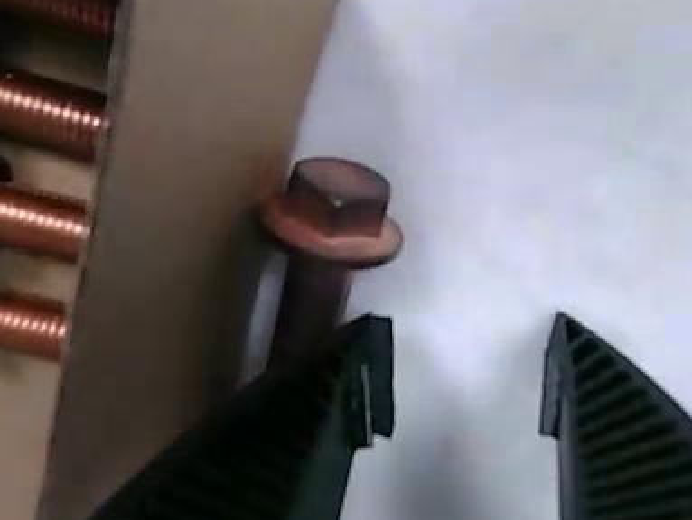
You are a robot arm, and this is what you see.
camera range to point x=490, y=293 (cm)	13
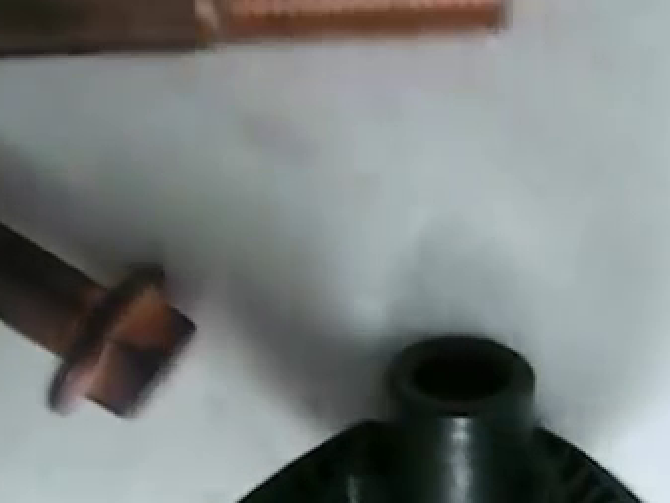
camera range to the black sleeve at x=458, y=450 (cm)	10
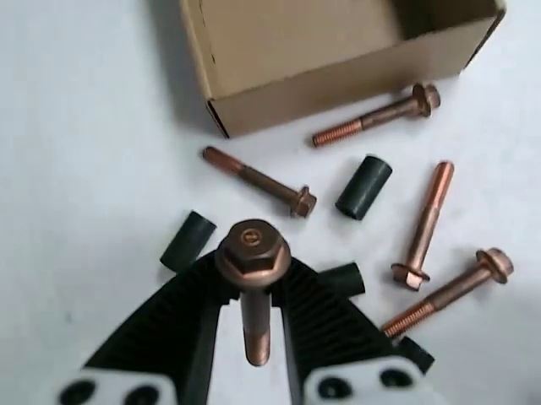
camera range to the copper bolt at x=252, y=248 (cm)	11
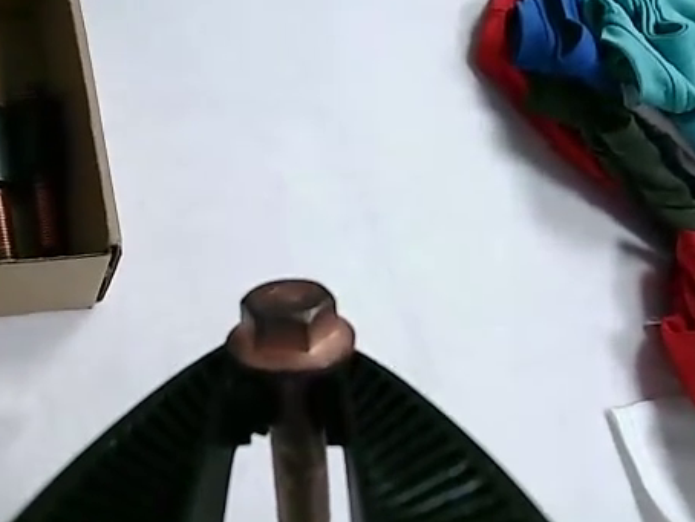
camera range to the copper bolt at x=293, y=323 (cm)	12
